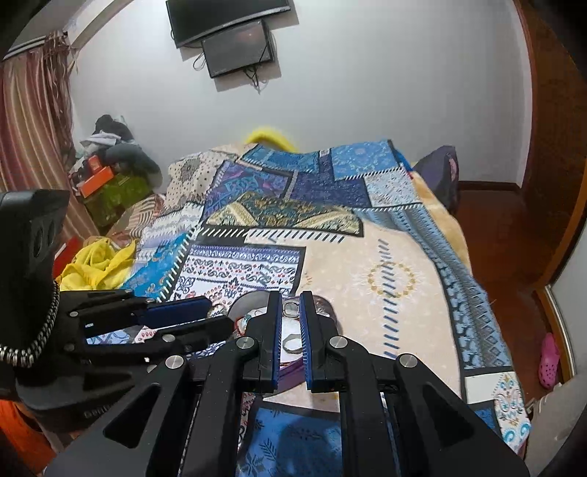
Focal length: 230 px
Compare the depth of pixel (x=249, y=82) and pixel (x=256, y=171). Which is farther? pixel (x=249, y=82)
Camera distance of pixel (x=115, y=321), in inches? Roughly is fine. about 5 in
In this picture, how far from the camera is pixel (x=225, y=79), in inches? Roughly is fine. about 43 in
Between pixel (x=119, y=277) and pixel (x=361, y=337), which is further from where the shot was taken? pixel (x=119, y=277)
